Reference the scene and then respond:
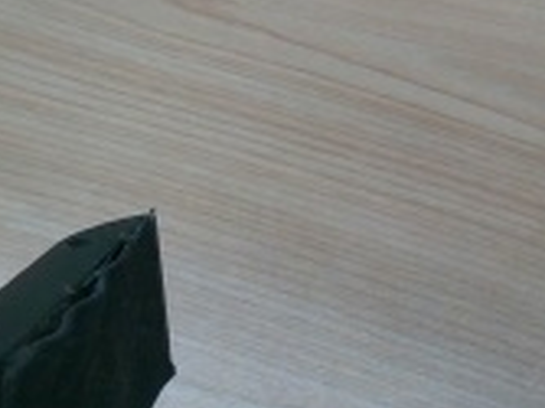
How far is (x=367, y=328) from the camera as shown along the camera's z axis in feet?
0.487

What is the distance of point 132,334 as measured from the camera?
0.089 meters

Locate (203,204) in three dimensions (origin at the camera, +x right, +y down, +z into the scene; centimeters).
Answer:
(-1.5, 0.0, 17.0)

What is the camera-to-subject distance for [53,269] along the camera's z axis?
0.083m

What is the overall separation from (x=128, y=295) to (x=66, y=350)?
14 millimetres

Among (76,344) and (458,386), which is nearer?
(76,344)

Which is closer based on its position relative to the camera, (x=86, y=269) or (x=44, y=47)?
(x=86, y=269)

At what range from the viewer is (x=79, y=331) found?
7.7cm

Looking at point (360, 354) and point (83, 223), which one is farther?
point (83, 223)

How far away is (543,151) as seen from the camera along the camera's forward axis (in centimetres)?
16.5

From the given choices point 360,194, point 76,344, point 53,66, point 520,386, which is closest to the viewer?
point 76,344

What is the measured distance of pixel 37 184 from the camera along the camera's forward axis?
178mm

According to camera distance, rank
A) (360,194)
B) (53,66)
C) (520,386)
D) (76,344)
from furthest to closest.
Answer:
(53,66) > (360,194) > (520,386) > (76,344)

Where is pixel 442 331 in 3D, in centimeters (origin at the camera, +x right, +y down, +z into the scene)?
(3.6, 2.7, 14.6)

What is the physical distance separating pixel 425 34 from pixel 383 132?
0.035 meters

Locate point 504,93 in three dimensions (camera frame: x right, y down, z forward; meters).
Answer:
(0.060, -0.029, 0.175)

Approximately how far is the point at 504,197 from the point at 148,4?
113 millimetres

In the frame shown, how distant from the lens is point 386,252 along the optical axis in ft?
0.515

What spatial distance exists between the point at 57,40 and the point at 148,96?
34 mm

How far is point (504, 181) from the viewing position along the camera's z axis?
0.533ft

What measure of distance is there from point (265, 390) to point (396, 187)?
5.5cm

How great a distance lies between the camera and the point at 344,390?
142 mm
